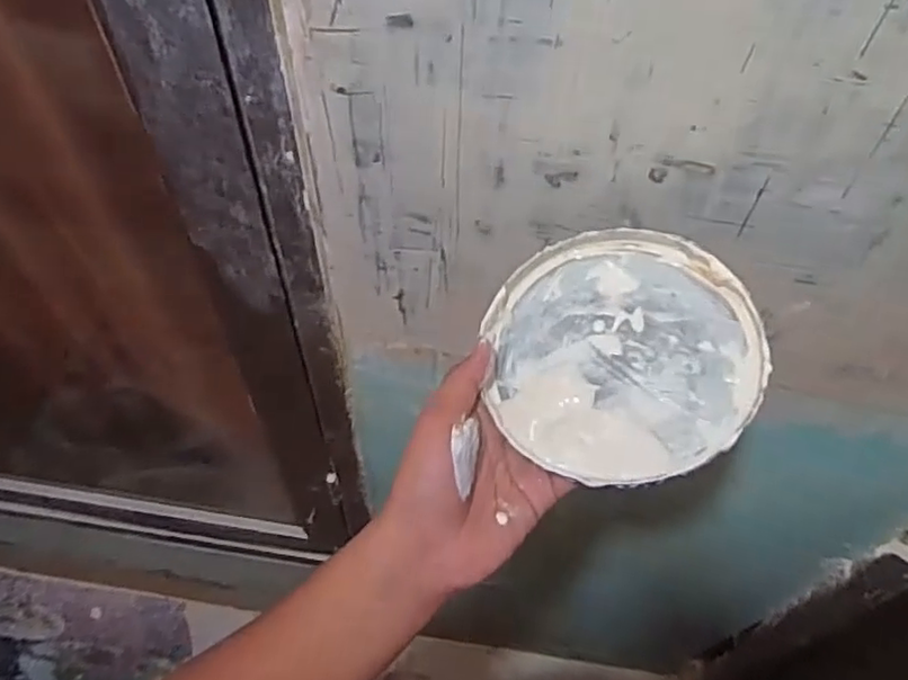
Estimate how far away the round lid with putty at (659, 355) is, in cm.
41.1
